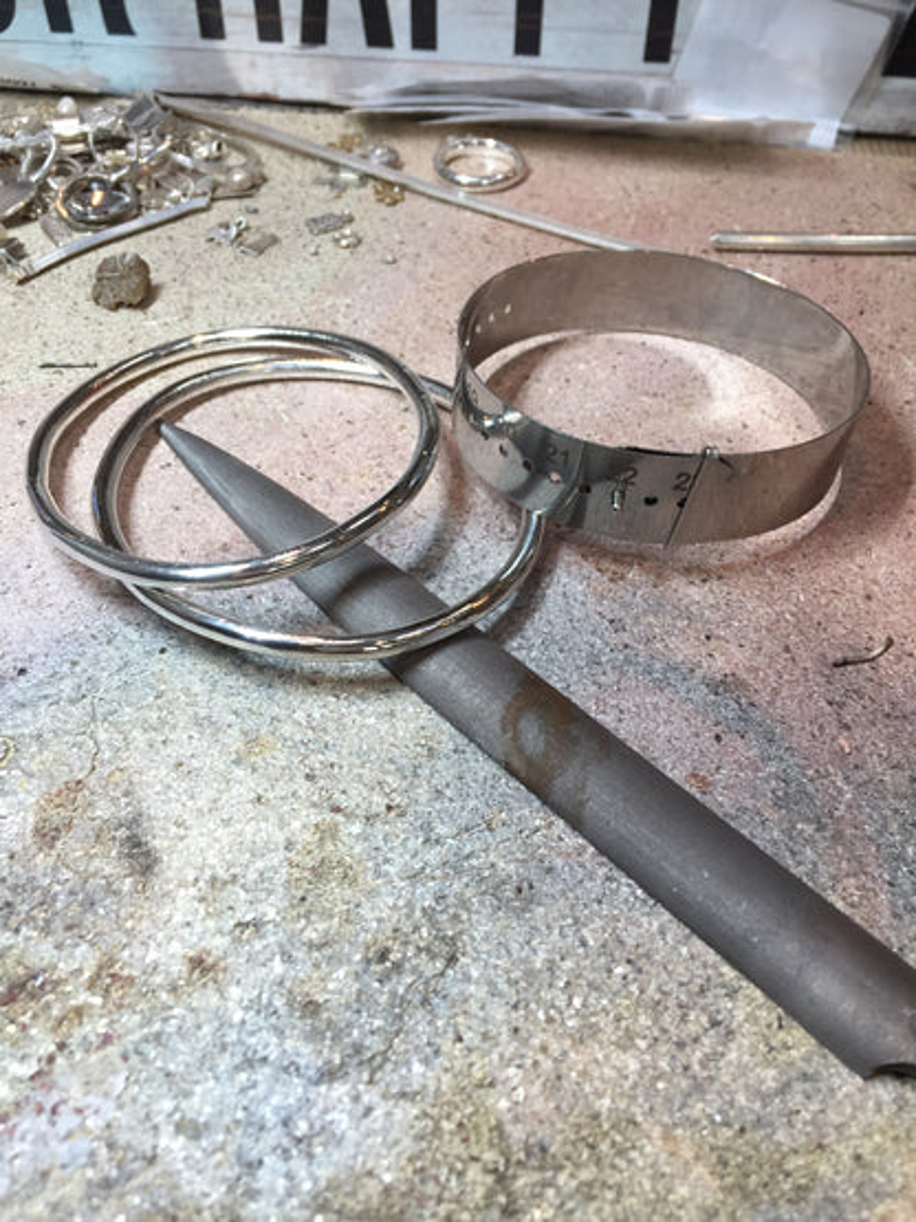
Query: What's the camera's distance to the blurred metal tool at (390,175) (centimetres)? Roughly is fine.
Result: approx. 33cm
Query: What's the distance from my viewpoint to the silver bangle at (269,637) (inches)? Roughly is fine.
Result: approx. 9in
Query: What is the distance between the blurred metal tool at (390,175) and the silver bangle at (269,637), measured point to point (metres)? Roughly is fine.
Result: approx. 0.15m
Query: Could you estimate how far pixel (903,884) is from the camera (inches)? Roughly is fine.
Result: approx. 9in
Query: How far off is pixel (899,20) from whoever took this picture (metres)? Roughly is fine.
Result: approx. 0.34m
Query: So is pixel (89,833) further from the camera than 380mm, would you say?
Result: no
